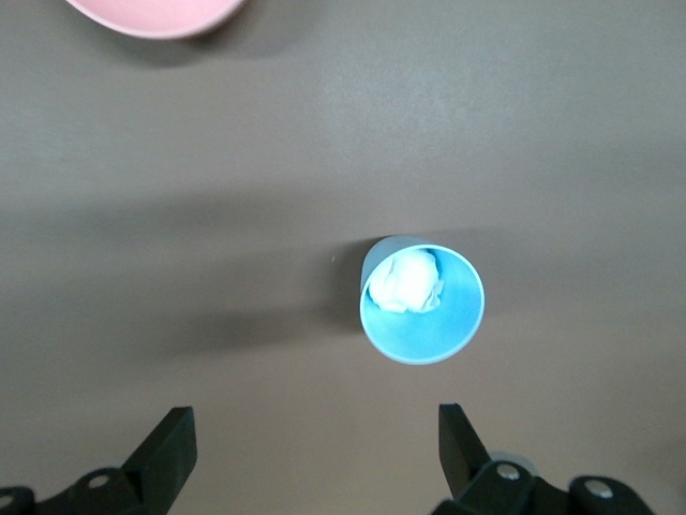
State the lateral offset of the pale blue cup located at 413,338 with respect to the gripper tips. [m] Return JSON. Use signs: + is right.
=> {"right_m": 0.059}
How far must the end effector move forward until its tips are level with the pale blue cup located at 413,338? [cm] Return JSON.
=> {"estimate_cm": 12.4}
